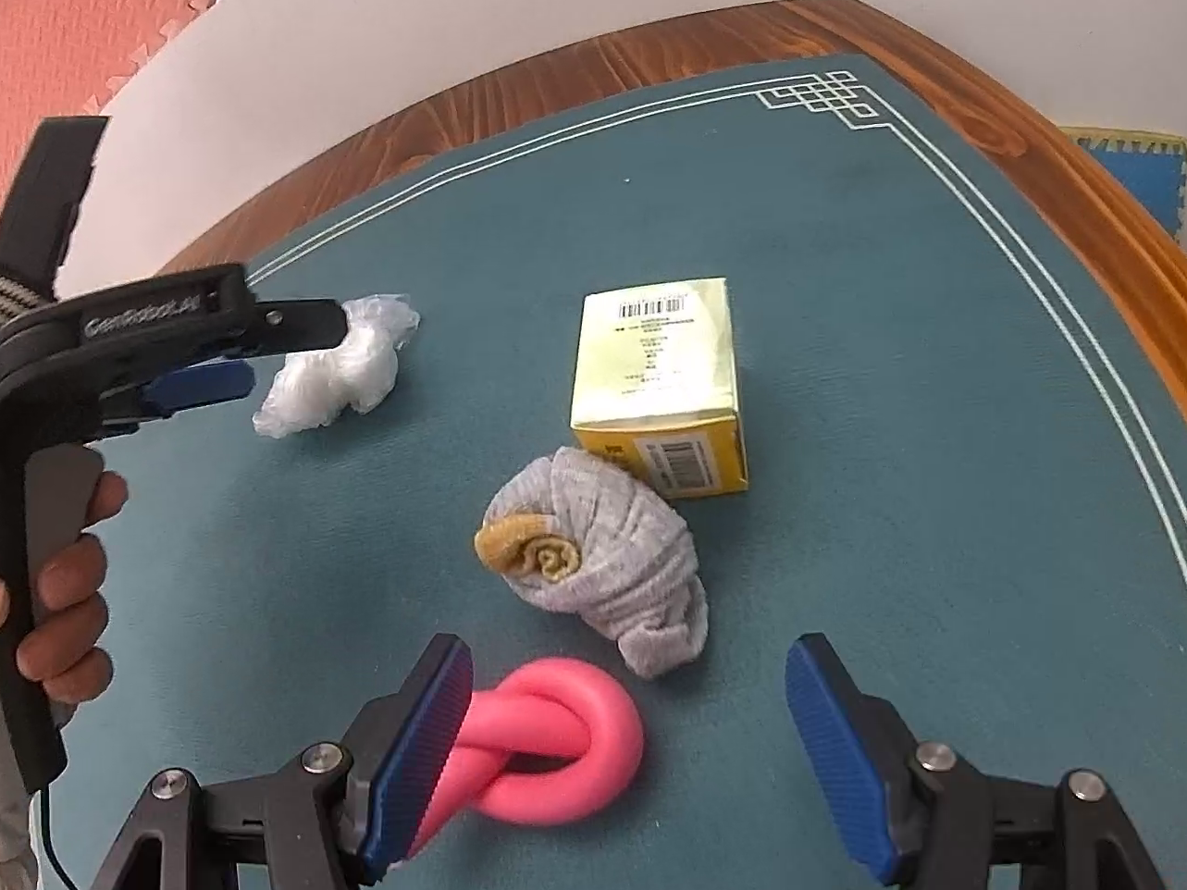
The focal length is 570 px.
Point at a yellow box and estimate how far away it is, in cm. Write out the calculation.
Location: (663, 383)
Edges: (571, 402), (739, 384)
Size in pixels = sqrt((739 - 571)^2 + (402 - 384)^2) = 169 px
Physical size ≈ 4.6 cm
Depth = focal length * physical size / size in pixels = 570 * 4.6 / 169 = 15.5 cm
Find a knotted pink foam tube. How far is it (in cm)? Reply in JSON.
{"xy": [562, 753], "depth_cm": 14.2}
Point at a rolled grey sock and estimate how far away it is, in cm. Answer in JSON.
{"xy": [612, 559], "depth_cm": 14.1}
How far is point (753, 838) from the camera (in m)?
0.134
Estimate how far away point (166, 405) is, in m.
0.180
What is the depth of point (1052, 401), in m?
0.163
